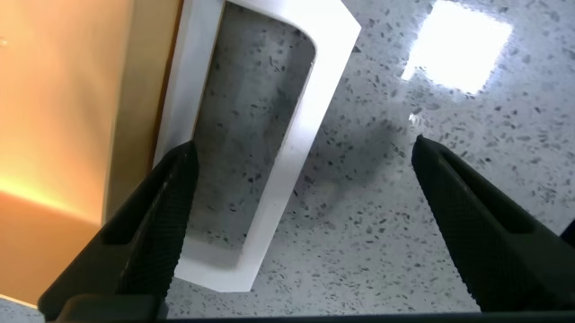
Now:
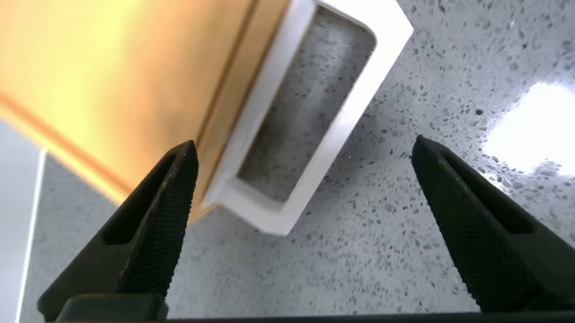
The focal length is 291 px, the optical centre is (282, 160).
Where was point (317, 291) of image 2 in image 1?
hidden
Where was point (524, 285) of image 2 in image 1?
on the gripper
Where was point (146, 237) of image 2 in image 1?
on the gripper
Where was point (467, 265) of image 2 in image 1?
on the gripper
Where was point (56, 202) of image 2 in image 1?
out of view
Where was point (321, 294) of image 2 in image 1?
hidden
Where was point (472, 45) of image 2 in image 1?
out of view
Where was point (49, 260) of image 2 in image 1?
out of view
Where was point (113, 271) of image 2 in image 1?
on the gripper
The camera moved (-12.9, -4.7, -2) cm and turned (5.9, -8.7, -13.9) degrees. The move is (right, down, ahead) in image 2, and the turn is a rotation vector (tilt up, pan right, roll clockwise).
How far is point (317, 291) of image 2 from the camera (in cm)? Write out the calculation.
Match in image 1: hidden, so can't triangulate
Estimated depth ≈ 23.2 cm
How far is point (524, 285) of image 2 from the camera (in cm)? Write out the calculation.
Match in image 1: it moves with the camera, so can't triangulate
Estimated depth ≈ 6.5 cm
